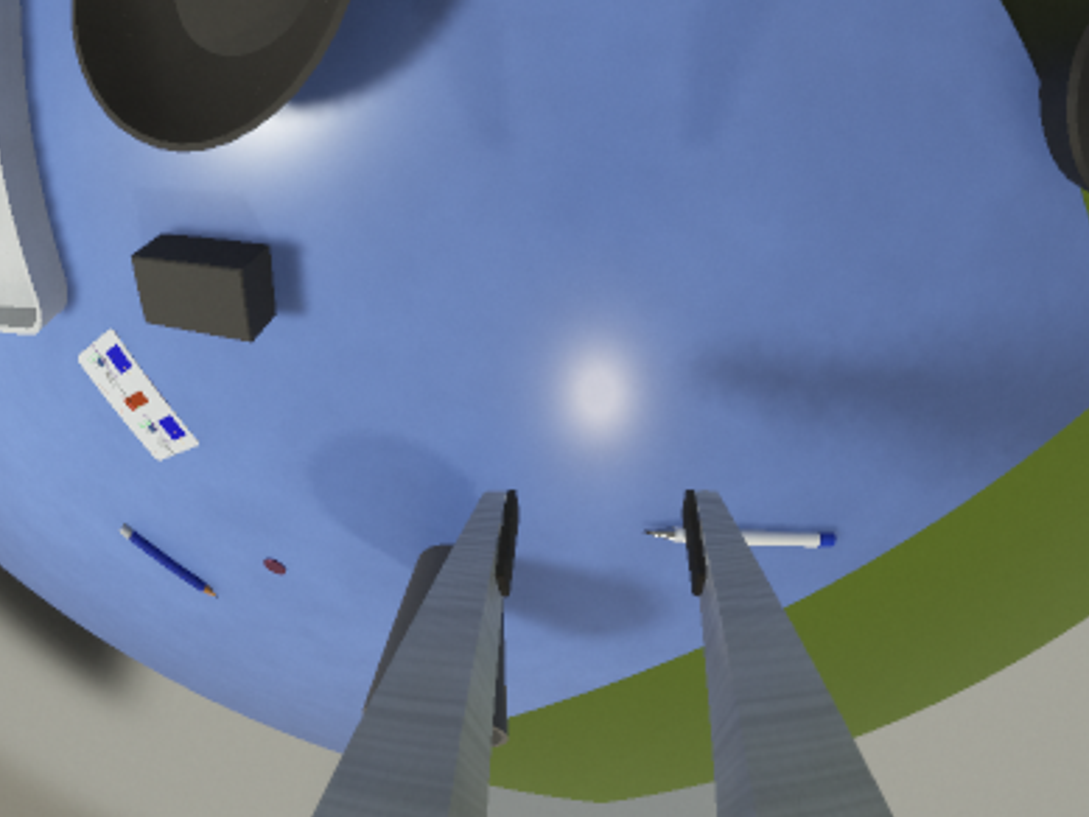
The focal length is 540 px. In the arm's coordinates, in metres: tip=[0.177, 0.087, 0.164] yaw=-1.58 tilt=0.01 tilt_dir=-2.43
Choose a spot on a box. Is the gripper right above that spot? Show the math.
Box: at (205, 286)
Where the gripper would land: (598, 341)
Error right in the image: about -0.151 m
Error up in the image: about 0.047 m
Image right, in the arm's axes = (cos(yaw), sin(yaw)) = (cos(-1.58), sin(-1.58)) = (-0.009, -1.000)
Image up, in the arm's axes = (-sin(yaw), cos(yaw)) = (1.000, -0.009)
Move = error right * image right + error up * image up = -0.151 * (-0.009, -1.000) + 0.047 * (1.000, -0.009) = (0.048, 0.151) m
New position = tip + move = (0.177, 0.087) + (0.048, 0.151) = (0.225, 0.238) m
Length of the move = sqrt(0.048^2 + 0.151^2) = 0.158 m
Lined up (within 0.02 m)? 0.158 >= 0.02, so no
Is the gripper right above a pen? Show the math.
Pen: at (760, 538)
Where the gripper would land: (598, 341)
Error right in the image: about 0.090 m
Error up in the image: about -0.125 m
Image right, in the arm's axes = (cos(yaw), sin(yaw)) = (cos(-1.58), sin(-1.58)) = (-0.009, -1.000)
Image up, in the arm's axes = (-sin(yaw), cos(yaw)) = (1.000, -0.009)
Move = error right * image right + error up * image up = 0.090 * (-0.009, -1.000) + (-0.125) * (1.000, -0.009) = (-0.126, -0.089) m
New position = tip + move = (0.177, 0.087) + (-0.126, -0.089) = (0.051, -0.002) m
Length of the move = sqrt((-0.126)^2 + (-0.089)^2) = 0.154 m
Lined up (within 0.02 m)? 0.154 >= 0.02, so no
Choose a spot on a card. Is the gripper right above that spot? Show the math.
Card: at (135, 395)
Where the gripper would land: (598, 341)
Error right in the image: about -0.266 m
Error up in the image: about -0.024 m
Image right, in the arm's axes = (cos(yaw), sin(yaw)) = (cos(-1.58), sin(-1.58)) = (-0.009, -1.000)
Image up, in the arm's axes = (-sin(yaw), cos(yaw)) = (1.000, -0.009)
Move = error right * image right + error up * image up = -0.266 * (-0.009, -1.000) + (-0.024) * (1.000, -0.009) = (-0.022, 0.266) m
New position = tip + move = (0.177, 0.087) + (-0.022, 0.266) = (0.155, 0.353) m
Length of the move = sqrt((-0.022)^2 + 0.266^2) = 0.267 m
Lined up (within 0.02 m)? 0.267 >= 0.02, so no
